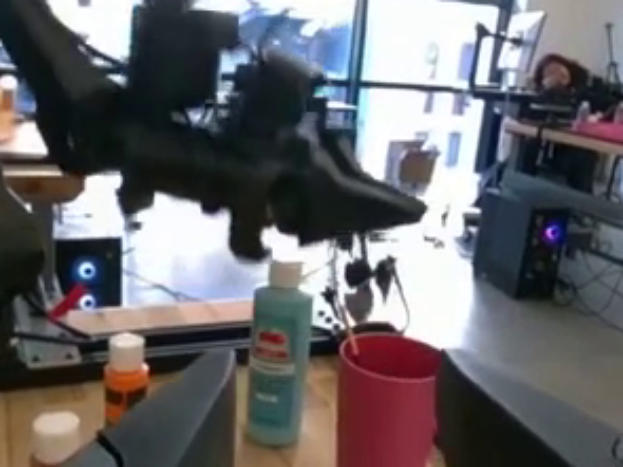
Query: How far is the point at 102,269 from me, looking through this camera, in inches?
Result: The point at 102,269 sits about 92.6 inches away.
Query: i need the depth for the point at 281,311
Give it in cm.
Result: The point at 281,311 sits about 55.2 centimeters away.
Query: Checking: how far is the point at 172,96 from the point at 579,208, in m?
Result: Somewhere around 3.239 meters.
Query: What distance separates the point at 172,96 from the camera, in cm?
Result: It's 45.7 centimeters away.
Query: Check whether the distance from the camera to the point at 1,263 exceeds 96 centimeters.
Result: no
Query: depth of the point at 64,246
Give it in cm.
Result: 225.0 centimeters or so.
